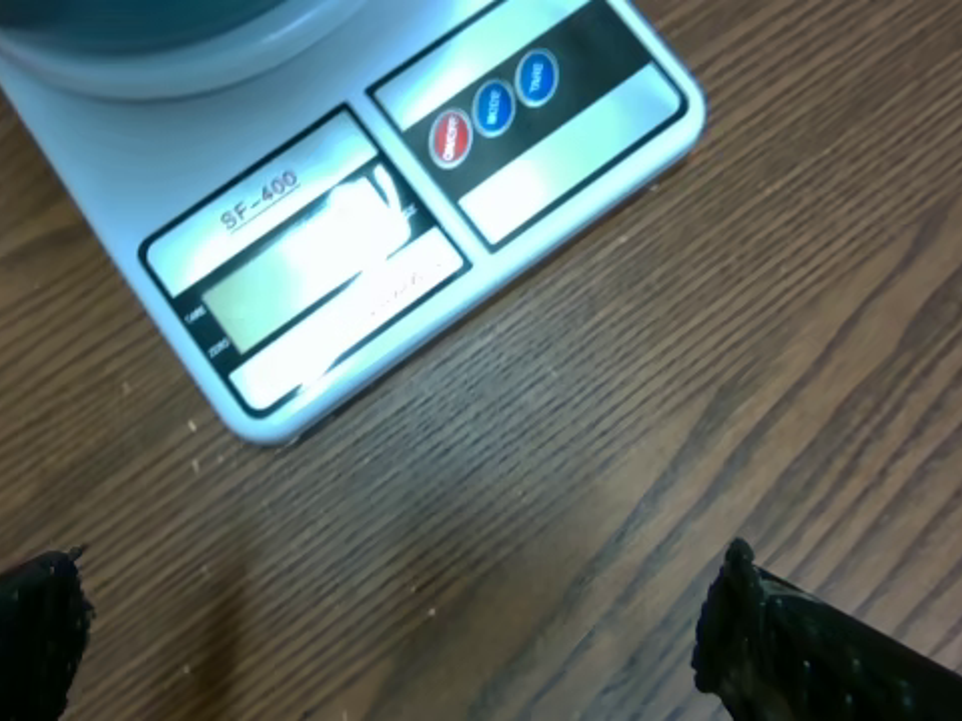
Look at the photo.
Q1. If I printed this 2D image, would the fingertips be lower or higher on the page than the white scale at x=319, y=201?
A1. In the 2D image, the fingertips appear lower than the white scale at x=319, y=201.

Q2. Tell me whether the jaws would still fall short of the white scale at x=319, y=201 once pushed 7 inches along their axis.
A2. no

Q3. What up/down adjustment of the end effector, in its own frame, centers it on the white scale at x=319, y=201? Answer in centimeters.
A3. Shift 3.5 centimeters up.

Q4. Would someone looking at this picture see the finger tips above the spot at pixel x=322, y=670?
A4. Yes.

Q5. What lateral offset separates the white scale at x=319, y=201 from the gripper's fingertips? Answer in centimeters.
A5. Approximately 2.1 centimeters to the left.

